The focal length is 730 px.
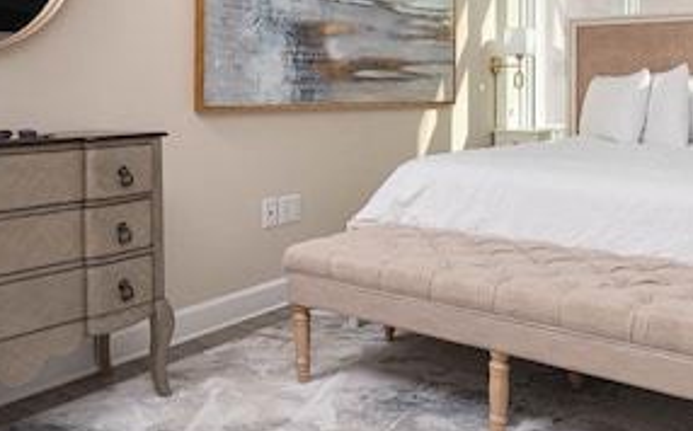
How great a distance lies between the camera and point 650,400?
226cm

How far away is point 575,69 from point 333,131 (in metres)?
1.94

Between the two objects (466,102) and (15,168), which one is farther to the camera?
(466,102)

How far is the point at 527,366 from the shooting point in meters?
2.60

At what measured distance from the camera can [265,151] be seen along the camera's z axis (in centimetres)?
333

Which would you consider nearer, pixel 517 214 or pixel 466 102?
pixel 517 214

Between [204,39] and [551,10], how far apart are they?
2974mm

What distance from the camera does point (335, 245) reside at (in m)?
2.46

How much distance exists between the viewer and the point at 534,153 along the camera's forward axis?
10.1ft

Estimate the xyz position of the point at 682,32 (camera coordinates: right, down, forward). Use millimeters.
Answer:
(2065, -1118, 4147)

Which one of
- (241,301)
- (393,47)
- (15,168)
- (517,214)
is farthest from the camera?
(393,47)

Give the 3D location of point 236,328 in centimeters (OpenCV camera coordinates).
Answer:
(-44, 46, 320)

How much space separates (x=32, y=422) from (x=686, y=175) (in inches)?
87.0

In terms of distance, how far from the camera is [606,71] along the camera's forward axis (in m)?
4.49

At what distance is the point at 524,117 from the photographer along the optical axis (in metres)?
5.14

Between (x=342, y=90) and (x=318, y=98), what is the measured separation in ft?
0.61

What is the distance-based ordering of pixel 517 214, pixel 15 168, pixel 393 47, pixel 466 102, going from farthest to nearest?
1. pixel 466 102
2. pixel 393 47
3. pixel 517 214
4. pixel 15 168

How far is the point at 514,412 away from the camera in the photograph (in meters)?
2.25

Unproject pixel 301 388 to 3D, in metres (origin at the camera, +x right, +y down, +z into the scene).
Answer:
(-0.13, 0.56, 2.52)

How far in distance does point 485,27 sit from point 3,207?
3468 mm

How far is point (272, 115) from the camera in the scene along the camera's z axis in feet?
10.9

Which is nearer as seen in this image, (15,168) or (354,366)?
(15,168)

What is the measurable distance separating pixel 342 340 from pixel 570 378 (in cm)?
93
